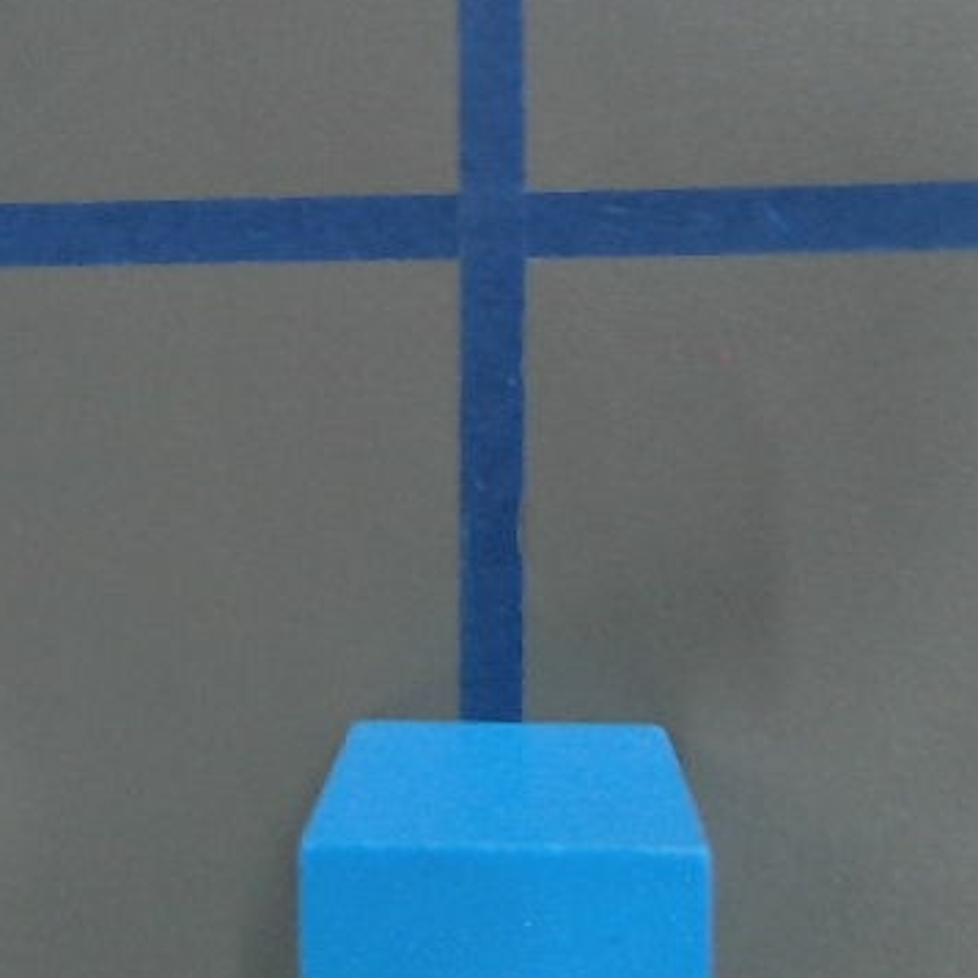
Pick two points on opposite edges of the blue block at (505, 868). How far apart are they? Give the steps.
True size ~ 4.9 cm
Opposite edges: (300, 868), (710, 868)
Apparent size = 710 - 300 = 410 px
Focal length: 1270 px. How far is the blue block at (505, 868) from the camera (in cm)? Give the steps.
Distance = focal length * true size / apparent size = 1270 * 4.9 / 410 = 15.2 cm
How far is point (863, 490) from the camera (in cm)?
21.3
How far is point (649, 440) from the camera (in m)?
0.217
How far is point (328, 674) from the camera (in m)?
0.226
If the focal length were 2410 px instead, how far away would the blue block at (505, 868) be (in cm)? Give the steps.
Distance = focal length * true size / apparent size = 2410 * 4.9 / 410 = 28.8 cm
